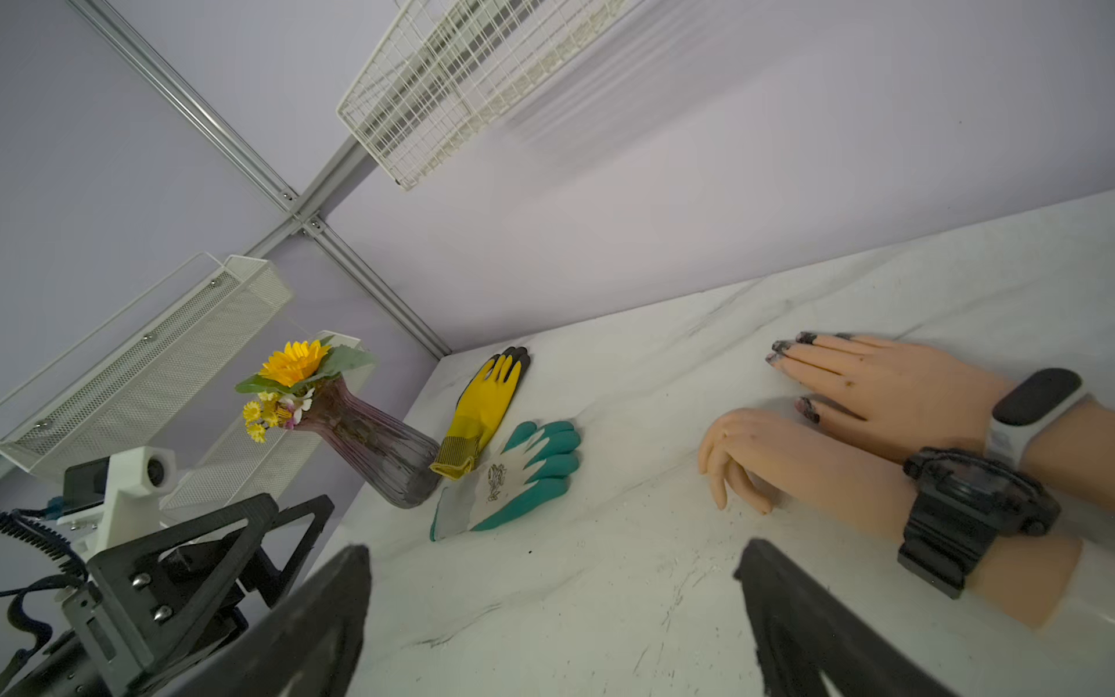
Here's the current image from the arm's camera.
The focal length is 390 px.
<question>What is the longest measurement of the yellow glove located at <485, 398>?
Options: 17.1 inches | 8.8 inches</question>
<answer>8.8 inches</answer>
<question>How far is the yellow glove located at <485, 398> from me, looking through this camera?
Options: 24.8 inches | 10.2 inches | 15.9 inches | 6.5 inches</question>
<answer>24.8 inches</answer>
<question>Find the depth of the teal glove located at <505, 487>.
Options: 8.8 inches | 84.3 inches | 18.7 inches | 39.7 inches</question>
<answer>18.7 inches</answer>
